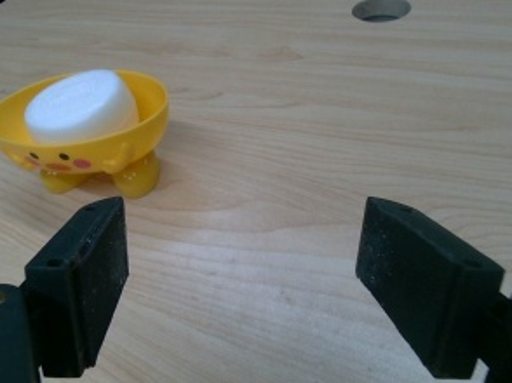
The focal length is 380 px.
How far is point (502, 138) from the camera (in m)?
0.22
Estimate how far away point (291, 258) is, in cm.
20.0
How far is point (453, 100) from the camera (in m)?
0.25
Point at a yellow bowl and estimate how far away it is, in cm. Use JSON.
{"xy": [119, 154], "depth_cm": 21.5}
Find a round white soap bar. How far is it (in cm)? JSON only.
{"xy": [82, 108], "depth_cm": 21.3}
